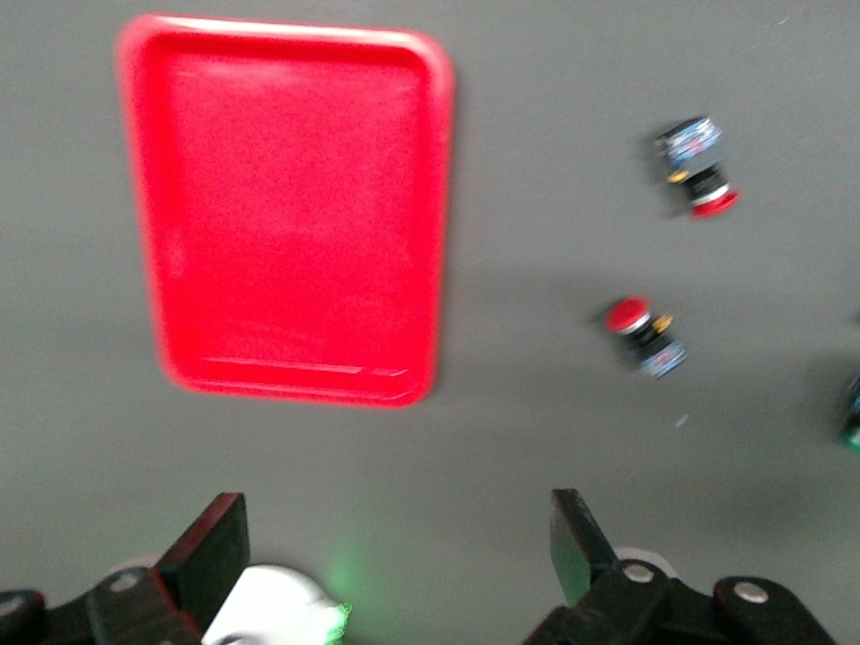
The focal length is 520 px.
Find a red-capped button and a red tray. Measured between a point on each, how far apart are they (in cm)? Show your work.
Red-capped button: pixel (628, 315), depth ≈ 47.9 cm
Red tray: pixel (288, 144), depth ≈ 46.0 cm
Difference across the image ≈ 34.3 cm
Depth difference = 47.9 - 46.0 = 1.9 cm
Distance = sqrt(difference across the image^2 + depth difference^2) = sqrt(34.3^2 + 1.9^2) = 34.4 cm
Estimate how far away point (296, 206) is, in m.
0.479
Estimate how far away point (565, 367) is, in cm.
52.8
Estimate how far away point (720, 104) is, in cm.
43.4
